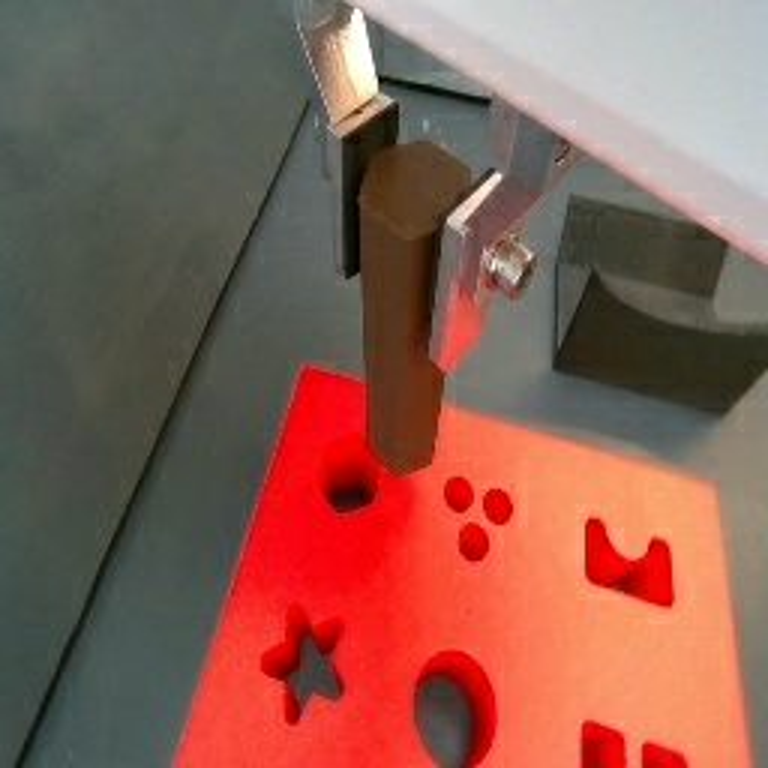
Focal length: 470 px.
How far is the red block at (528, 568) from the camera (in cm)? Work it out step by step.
Real size ≈ 23.3 cm
Edges: (238, 568), (724, 568)
Size in the image = 724 - 238 = 486 px
Depth = focal length * real size / size in the image = 470 * 23.3 / 486 = 22.5 cm
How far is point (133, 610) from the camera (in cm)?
25.9
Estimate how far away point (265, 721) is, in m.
0.194
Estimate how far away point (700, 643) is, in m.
0.210
